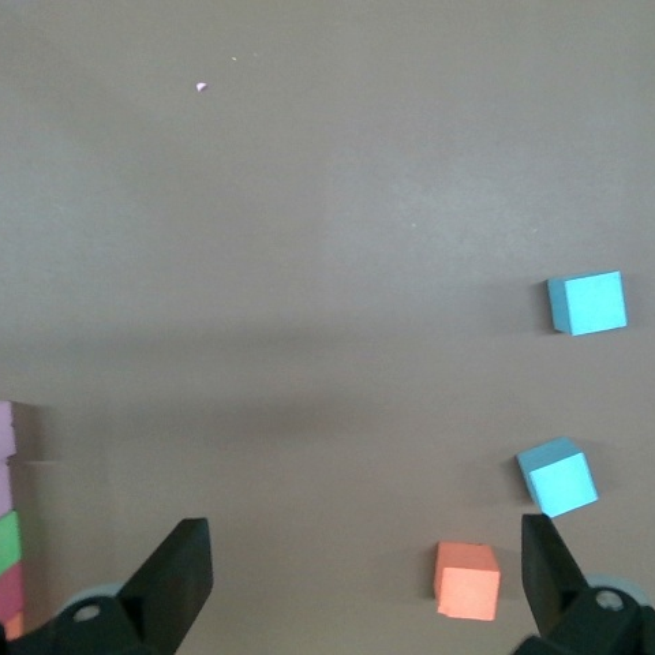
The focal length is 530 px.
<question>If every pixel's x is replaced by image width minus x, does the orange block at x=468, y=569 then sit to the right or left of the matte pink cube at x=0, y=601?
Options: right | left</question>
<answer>left</answer>
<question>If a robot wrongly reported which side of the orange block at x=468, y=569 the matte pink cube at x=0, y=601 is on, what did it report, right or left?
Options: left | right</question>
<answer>right</answer>
